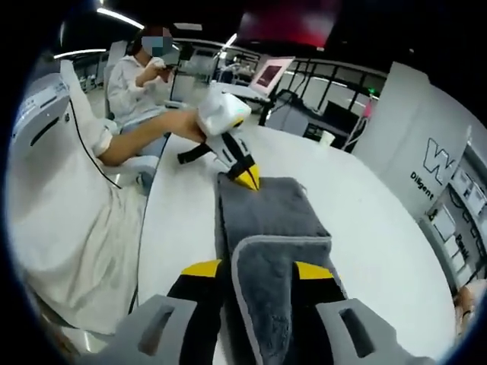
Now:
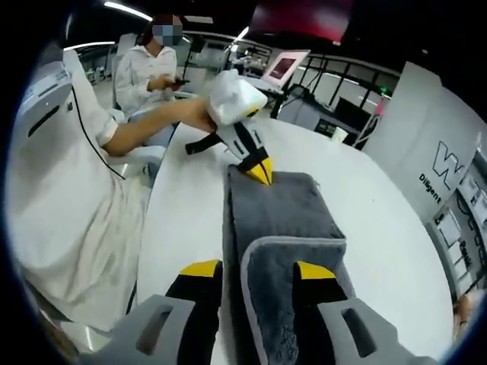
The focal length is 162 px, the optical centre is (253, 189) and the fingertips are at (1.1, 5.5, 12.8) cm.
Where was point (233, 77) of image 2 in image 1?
[220, 91]
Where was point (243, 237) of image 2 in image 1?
[233, 238]
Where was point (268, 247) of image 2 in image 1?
[255, 245]
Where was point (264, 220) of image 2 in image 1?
[252, 222]
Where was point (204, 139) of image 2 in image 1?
[194, 149]
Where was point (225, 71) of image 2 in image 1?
[213, 81]
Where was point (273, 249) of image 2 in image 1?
[260, 247]
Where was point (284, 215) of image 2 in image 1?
[272, 217]
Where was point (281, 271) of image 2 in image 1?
[268, 266]
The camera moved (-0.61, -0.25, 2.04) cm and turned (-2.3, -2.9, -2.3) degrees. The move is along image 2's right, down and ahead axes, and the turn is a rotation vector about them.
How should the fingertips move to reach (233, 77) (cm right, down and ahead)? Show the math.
In image 1: (220, 91)
Lens distortion: too large to triangulate
Depth by eye ~ 17.8 cm
Right of the camera ~ -2.7 cm
Down from the camera ~ -15.3 cm
From the fingertips = (right, down, depth) - fingertips = (-2.7, -15.3, 17.8) - (1.1, 5.5, 12.8) = (-3.8, -20.8, 5.0) cm
If I closed now, would that point be between the fingertips? no
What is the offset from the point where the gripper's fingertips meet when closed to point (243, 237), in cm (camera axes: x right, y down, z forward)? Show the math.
In image 1: (233, 238)
Lens distortion: small
Corrected for the turn = (233, 238) rotated by (2.3, 2.9, 2.3) degrees = (240, 230)
Disparity in y = 230 - 237 = -7 px, too small to triangulate
Depth by eye ~ 18.7 cm
Right of the camera ~ -1.2 cm
Down from the camera ~ 5.7 cm
From the fingertips = (right, down, depth) - fingertips = (-1.2, 5.7, 18.7) - (1.1, 5.5, 12.8) = (-2.3, 0.2, 5.9) cm
If I closed now, would that point be between the fingertips? no
